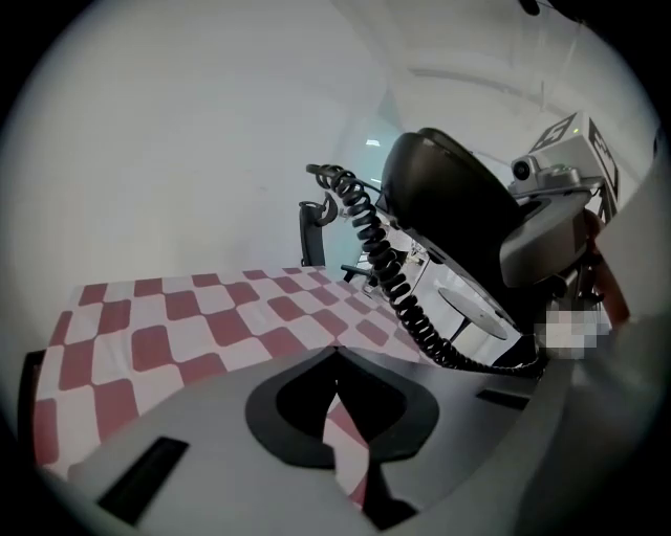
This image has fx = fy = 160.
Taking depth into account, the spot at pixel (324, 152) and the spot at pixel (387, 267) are 128 centimeters apart.
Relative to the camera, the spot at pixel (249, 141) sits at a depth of 64 centimeters.
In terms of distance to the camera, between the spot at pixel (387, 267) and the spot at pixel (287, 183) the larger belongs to the spot at pixel (287, 183).
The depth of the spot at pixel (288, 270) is 54 centimeters.
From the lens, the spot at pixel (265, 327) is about 28 centimeters away.
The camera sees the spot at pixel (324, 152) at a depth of 103 centimeters.
